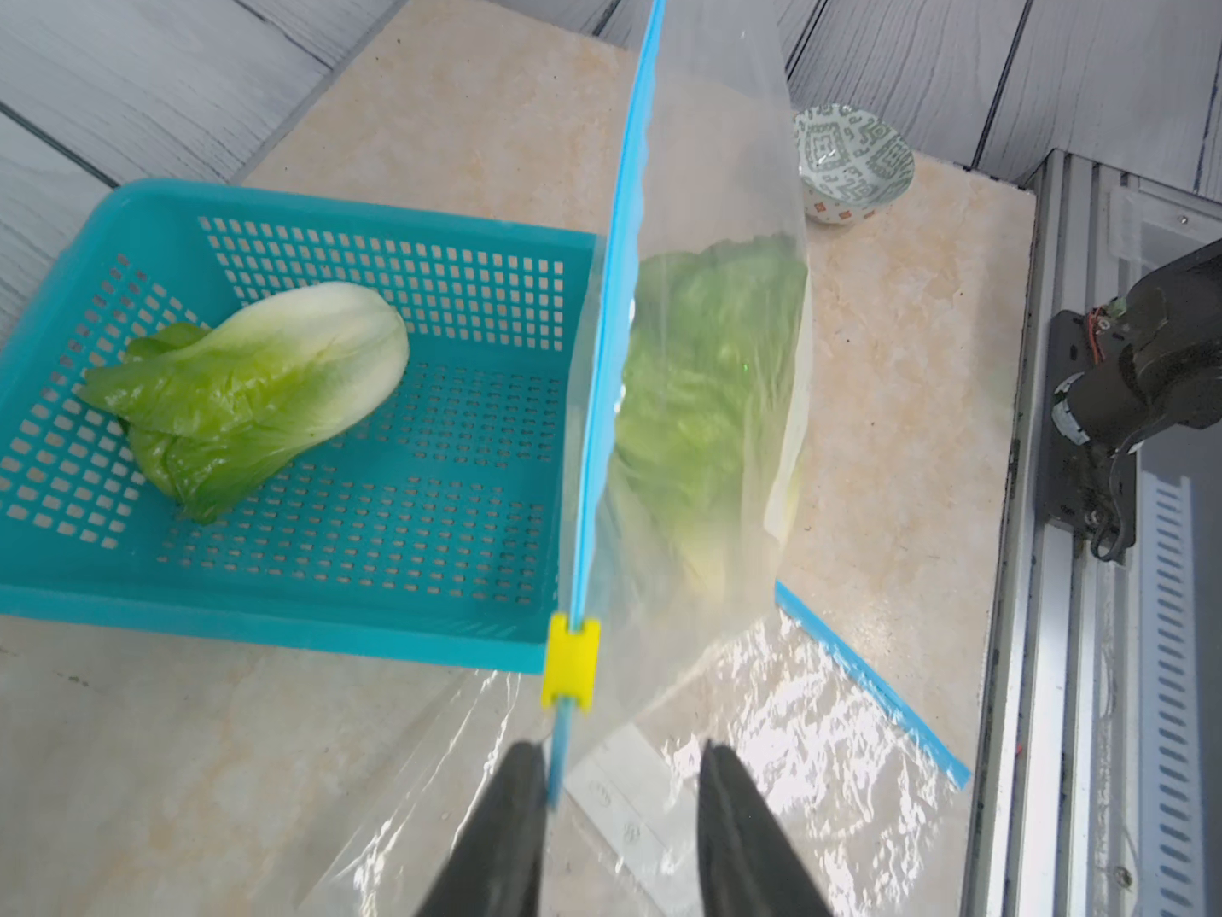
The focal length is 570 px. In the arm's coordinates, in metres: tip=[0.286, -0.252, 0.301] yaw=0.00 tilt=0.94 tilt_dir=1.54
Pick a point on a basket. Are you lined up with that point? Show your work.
Basket: at (389, 551)
Going straight down, the gripper lands at: (587, 747)
Offset right in the picture ≈ -0.131 m
Offset up in the picture ≈ 0.106 m
Picture right, in the arm's axes = (cos(yaw), sin(yaw)) = (cos(0.00), sin(0.00)) = (1.000, 0.000)
Picture up, in the arm's axes = (-sin(yaw), cos(yaw)) = (0.000, 1.000)
Move = offset right × picture right + offset up × picture up = -0.131 × (1.000, 0.000) + 0.106 × (0.000, 1.000) = (-0.131, 0.106) m
Target = tip + move = (0.286, -0.252) + (-0.131, 0.106) = (0.155, -0.146) m
Distance to move = √((-0.131)² + 0.106²) = 0.169 m
Lined up (within 0.02 m)? 0.169 ≥ 0.02, so no
